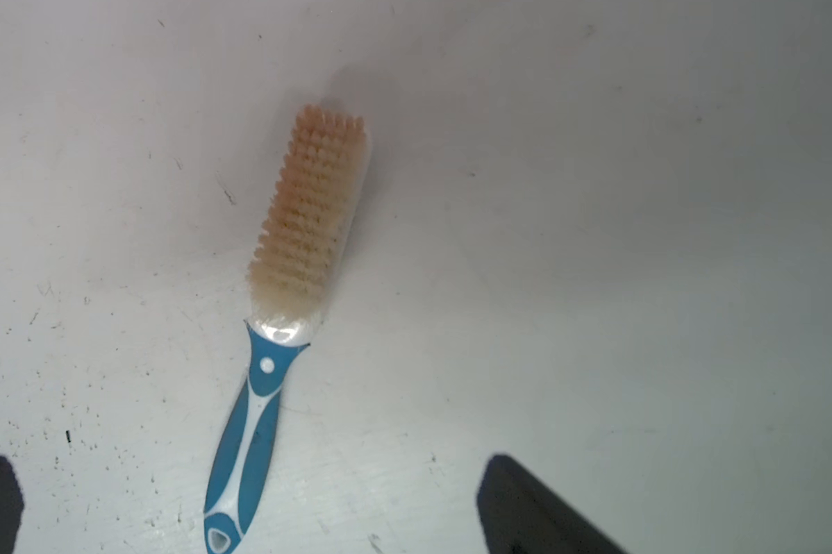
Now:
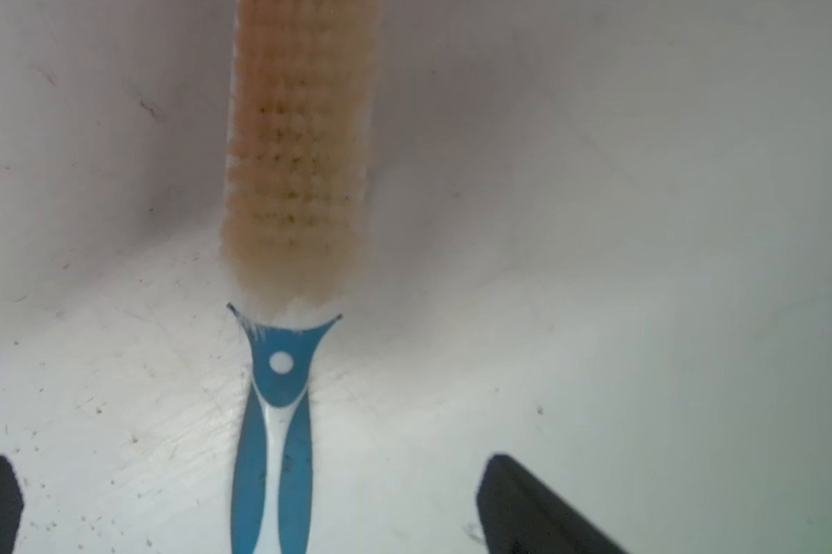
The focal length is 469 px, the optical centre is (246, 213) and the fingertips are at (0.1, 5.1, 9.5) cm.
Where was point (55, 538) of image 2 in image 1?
[93, 457]
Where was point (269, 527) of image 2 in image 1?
[234, 481]
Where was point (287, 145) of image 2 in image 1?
[292, 231]
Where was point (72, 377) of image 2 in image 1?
[138, 346]
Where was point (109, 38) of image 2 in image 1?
[216, 153]
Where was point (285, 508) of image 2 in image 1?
[247, 469]
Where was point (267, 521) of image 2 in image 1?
[234, 476]
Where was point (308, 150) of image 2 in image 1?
[303, 237]
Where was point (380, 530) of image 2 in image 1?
[310, 518]
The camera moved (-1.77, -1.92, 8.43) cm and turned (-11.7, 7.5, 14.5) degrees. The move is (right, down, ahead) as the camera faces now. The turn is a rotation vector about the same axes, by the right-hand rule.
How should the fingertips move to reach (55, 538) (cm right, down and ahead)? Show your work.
Match in image 1: (93, 457)
Lens distortion: small
With the camera's turn undone = (93, 457) rotated by (11.7, -7.5, -14.5) degrees = (92, 389)
Disparity in y = 389 - 538 = -149 px
Pixels from centre = 389 - 213 = 176 px
Depth = (focal length * move down - pixels from centre * move ahead) / disparity = (469 * (-1.92) - 176 * 8.43) / (-149) = (-900.48 - 1483.68) / (-149) = -2384.16 / (-149) = 16.0 cm
Right of the camera ≈ -6.5 cm
Down from the camera ≈ 10.4 cm
From the fingertips = (right, down, depth) - fingertips = (-6.5, 10.4, 16.0) - (0.1, 5.1, 9.5) = (-6.6, 5.3, 6.5) cm
Between the fingers? no
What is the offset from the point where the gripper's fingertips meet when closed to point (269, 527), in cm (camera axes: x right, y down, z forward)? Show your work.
Match in image 1: (234, 481)
Lens distortion: small
With the camera's turn undone = (234, 481) rotated by (11.7, -7.5, -14.5) degrees = (227, 370)
Disparity in y = 370 - 527 = -157 px
Pixels from centre = 370 - 213 = 157 px
Depth = (focal length * move down - pixels from centre * move ahead) / disparity = (469 * (-1.92) - 157 * 8.43) / (-157) = (-900.48 - 1323.51) / (-157) = -2223.99 / (-157) = 14.2 cm
Right of the camera ≈ 0.7 cm
Down from the camera ≈ 8.9 cm
From the fingertips = (right, down, depth) - fingertips = (0.7, 8.9, 14.2) - (0.1, 5.1, 9.5) = (0.6, 3.8, 4.7) cm
Between the fingers? no
